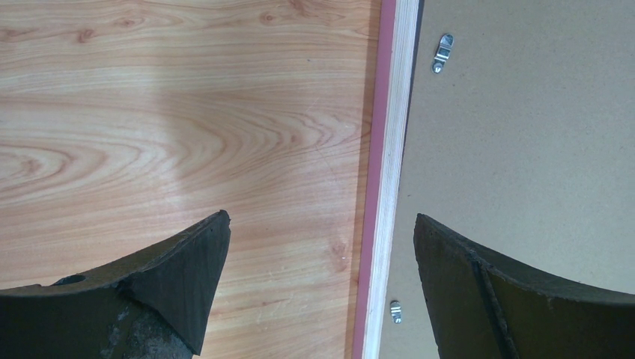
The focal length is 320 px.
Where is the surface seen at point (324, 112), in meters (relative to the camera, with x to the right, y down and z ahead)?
(0.001, -0.047, 0.217)

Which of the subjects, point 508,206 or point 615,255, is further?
point 615,255

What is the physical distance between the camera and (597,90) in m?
0.276

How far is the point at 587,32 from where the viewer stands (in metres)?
0.255

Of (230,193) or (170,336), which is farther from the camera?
(230,193)

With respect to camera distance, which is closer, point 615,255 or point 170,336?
point 170,336

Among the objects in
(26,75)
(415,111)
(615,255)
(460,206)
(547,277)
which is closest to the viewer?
(547,277)

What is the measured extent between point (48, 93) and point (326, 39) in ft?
0.518

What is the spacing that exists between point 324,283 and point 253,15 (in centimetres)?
19.6

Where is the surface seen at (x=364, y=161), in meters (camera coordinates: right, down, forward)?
(0.030, -0.015, 0.236)

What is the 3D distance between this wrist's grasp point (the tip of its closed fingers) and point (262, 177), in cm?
8.2

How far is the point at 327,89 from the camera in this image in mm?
213

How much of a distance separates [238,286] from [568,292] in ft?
0.694

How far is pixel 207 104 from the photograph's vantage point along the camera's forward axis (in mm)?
195

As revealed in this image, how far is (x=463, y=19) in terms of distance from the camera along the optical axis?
8.82 inches

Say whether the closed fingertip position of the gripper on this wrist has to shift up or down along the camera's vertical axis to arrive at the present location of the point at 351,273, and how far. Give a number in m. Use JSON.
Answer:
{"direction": "down", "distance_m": 0.056}

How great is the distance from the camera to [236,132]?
0.205m

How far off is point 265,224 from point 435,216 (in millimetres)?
133

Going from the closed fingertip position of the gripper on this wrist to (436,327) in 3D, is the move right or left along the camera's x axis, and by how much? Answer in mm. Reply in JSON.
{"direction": "right", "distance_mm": 43}

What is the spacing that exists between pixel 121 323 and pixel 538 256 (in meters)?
0.342

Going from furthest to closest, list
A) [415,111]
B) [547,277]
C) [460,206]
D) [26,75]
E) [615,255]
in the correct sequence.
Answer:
[615,255] > [460,206] > [415,111] > [26,75] > [547,277]

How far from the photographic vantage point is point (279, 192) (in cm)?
22.5

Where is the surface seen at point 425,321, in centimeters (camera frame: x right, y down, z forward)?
(9.3, 12.7, 29.2)

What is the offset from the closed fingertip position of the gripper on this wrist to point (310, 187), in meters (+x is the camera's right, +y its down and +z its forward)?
(-0.008, -0.014, 0.081)

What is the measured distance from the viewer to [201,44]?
0.605 feet

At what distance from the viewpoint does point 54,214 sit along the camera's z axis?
0.617ft

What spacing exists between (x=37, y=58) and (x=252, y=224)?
0.488ft
